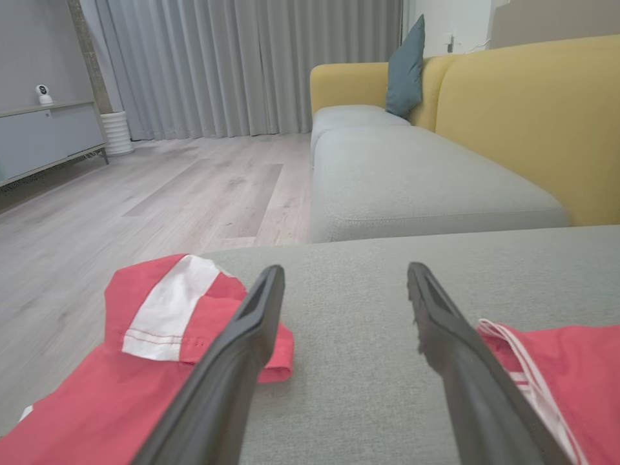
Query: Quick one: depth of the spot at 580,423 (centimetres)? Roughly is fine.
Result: 17 centimetres
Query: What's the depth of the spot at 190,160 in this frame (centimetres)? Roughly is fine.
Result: 274 centimetres
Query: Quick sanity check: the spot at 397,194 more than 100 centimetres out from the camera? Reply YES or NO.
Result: NO
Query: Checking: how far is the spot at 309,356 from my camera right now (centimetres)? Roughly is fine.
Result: 27 centimetres
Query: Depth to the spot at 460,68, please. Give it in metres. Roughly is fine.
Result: 1.28 metres
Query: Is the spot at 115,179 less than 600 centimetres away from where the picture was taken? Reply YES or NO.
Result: YES
